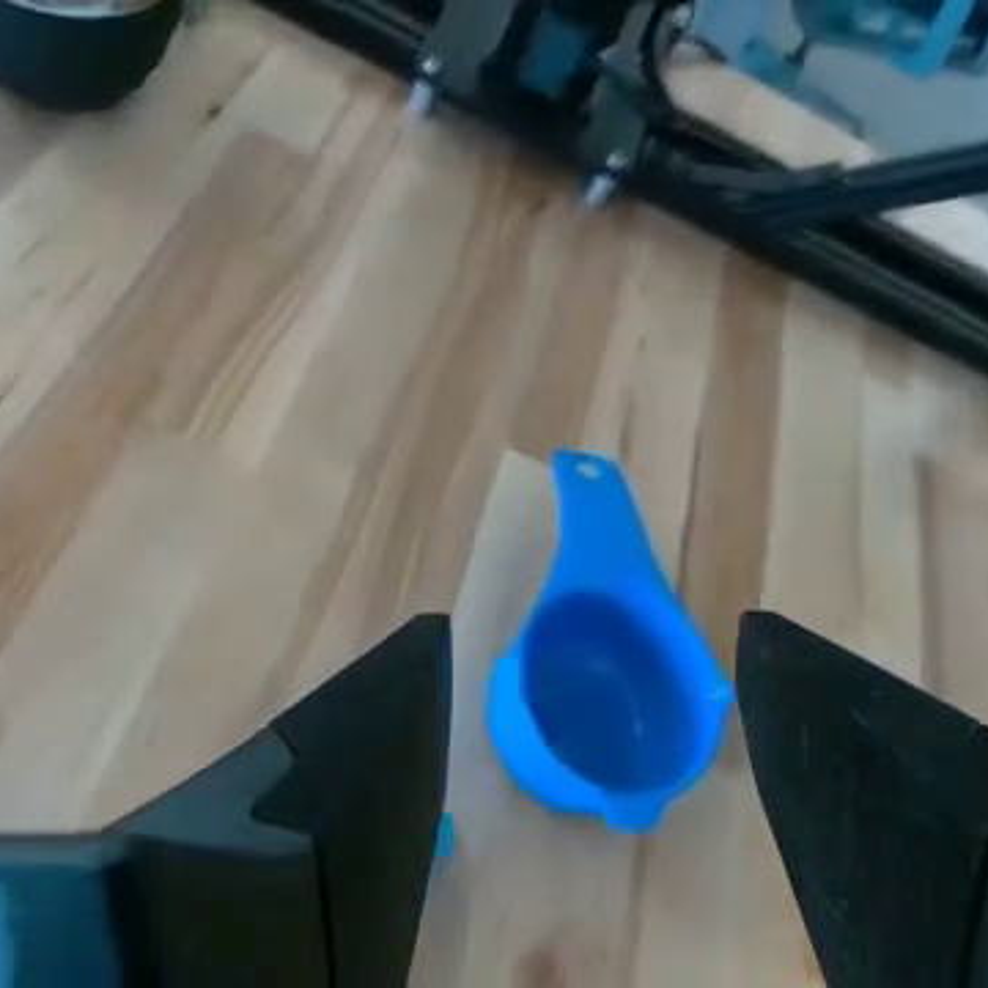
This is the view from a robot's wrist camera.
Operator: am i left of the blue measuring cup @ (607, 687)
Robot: Yes.
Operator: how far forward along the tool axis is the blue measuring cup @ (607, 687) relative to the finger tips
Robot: The blue measuring cup @ (607, 687): 0.189 meters.
